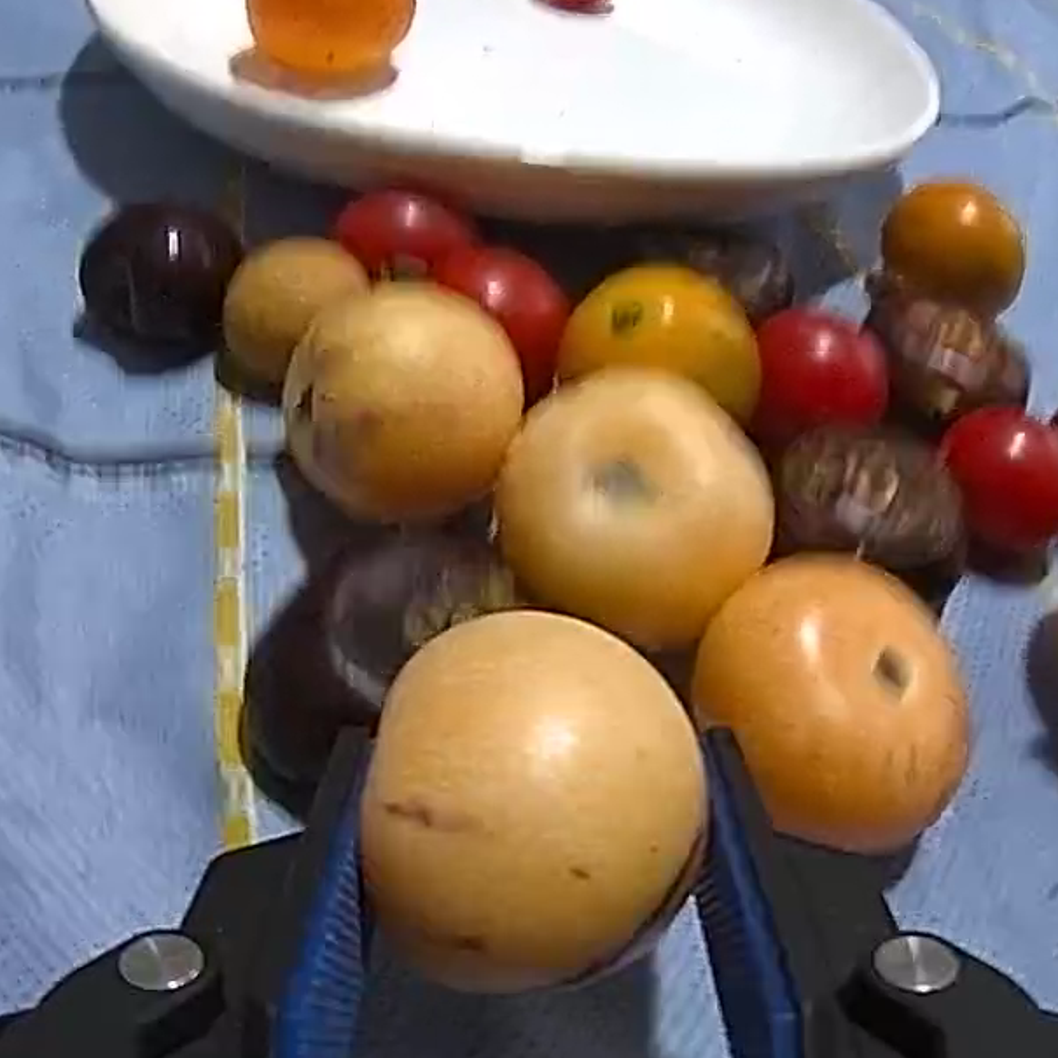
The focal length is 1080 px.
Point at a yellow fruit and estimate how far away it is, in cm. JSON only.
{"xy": [532, 800], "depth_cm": 9.4}
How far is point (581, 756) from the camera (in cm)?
9.7
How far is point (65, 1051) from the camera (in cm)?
6.4
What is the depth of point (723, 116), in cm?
30.9
